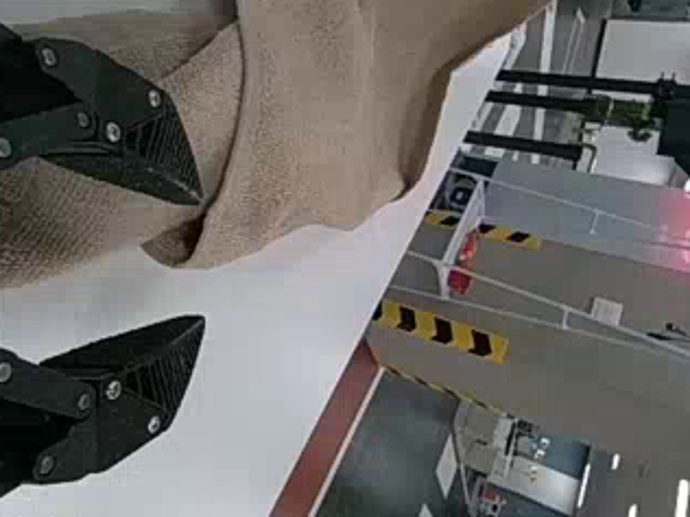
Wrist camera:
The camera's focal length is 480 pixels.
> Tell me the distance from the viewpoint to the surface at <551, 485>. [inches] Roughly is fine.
about 476 inches
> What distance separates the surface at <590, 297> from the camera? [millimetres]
about 2152 millimetres
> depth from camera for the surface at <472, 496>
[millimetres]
about 10881 millimetres
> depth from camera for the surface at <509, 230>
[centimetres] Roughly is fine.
about 248 centimetres
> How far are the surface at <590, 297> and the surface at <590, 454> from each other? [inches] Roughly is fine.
about 462 inches
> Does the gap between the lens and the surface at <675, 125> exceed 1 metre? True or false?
true
